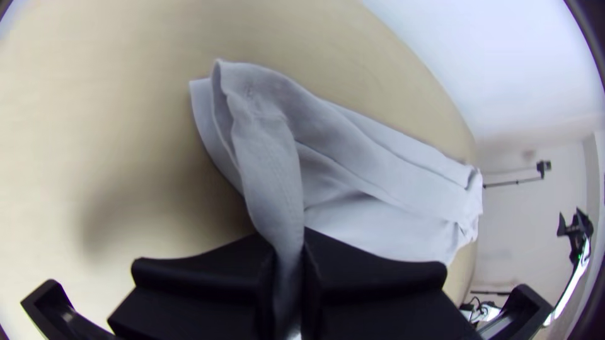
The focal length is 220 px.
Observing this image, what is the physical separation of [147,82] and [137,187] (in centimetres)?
5.2

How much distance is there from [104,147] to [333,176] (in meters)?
0.134

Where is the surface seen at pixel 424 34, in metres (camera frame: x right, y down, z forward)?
(0.250, -0.256, 0.282)

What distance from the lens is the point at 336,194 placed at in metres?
0.146

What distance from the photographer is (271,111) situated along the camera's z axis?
117mm

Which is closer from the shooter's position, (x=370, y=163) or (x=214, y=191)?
(x=214, y=191)

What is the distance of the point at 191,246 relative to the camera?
0.302ft

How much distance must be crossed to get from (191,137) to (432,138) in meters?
0.329

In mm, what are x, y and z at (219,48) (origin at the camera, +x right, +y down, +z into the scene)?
(-40, -73, 108)

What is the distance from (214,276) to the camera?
3.8 cm

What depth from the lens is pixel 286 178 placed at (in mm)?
95

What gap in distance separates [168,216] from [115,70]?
0.080 metres

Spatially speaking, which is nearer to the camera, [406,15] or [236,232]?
[236,232]

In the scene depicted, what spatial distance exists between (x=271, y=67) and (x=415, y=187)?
189 mm

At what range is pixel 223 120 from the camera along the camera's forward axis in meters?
0.103

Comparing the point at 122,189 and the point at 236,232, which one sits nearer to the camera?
the point at 122,189

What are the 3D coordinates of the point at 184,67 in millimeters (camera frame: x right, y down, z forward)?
(-55, -56, 96)

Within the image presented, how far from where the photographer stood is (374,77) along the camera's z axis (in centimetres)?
19.7

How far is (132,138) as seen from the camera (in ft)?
0.264

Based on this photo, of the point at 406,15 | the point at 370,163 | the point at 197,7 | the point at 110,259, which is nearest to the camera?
the point at 110,259

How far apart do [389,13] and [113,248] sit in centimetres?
42.4

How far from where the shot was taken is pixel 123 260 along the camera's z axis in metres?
0.072

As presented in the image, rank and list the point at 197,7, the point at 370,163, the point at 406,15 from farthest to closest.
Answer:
the point at 406,15
the point at 370,163
the point at 197,7
